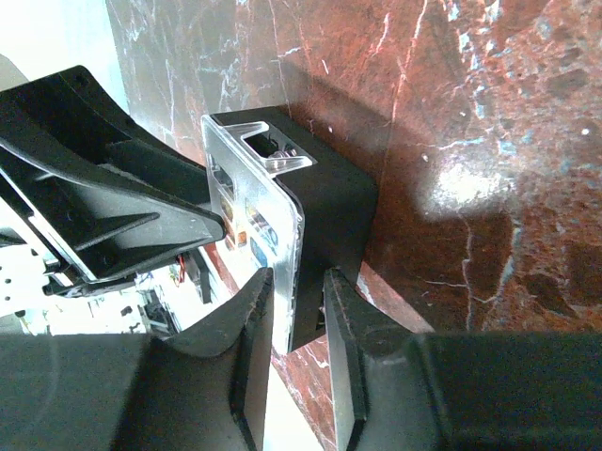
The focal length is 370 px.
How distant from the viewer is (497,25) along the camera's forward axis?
83mm

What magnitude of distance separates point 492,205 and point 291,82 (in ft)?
0.342

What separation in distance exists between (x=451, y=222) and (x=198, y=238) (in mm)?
122

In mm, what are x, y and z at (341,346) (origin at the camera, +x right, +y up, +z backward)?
(9, -28, -86)

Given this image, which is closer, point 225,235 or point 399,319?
point 399,319

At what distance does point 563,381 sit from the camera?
1.19 inches

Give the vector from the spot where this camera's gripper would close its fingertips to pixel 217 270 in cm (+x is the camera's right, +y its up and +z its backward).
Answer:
(-8.3, -2.5, -23.4)

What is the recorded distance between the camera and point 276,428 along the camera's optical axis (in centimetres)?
36.0

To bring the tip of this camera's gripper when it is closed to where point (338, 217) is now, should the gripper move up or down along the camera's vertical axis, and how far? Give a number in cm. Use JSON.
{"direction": "up", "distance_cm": 2.2}

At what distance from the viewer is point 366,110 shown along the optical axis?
0.127 meters

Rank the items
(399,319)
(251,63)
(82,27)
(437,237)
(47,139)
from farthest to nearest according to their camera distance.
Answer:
(82,27)
(251,63)
(47,139)
(399,319)
(437,237)

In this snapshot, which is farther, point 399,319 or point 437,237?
point 399,319

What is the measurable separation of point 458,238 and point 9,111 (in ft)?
0.661

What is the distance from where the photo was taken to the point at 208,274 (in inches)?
16.62

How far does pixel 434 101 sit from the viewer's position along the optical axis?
10.3 centimetres

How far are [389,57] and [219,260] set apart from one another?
0.288m

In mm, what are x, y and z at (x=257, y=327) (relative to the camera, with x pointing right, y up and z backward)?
(-11, -24, -89)

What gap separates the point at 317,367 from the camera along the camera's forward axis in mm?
230

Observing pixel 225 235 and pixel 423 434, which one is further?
pixel 225 235

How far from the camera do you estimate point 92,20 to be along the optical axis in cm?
55.3

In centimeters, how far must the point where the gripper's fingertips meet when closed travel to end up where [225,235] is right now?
5.3

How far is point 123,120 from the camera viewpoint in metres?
0.210

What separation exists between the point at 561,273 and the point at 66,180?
0.622 ft

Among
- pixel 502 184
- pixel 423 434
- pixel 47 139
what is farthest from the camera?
pixel 47 139

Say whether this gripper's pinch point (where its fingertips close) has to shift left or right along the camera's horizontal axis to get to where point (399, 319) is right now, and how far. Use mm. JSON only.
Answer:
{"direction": "right", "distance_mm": 43}

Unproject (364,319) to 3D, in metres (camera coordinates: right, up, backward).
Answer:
(0.015, -0.022, -0.089)

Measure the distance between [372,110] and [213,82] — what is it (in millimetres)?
155
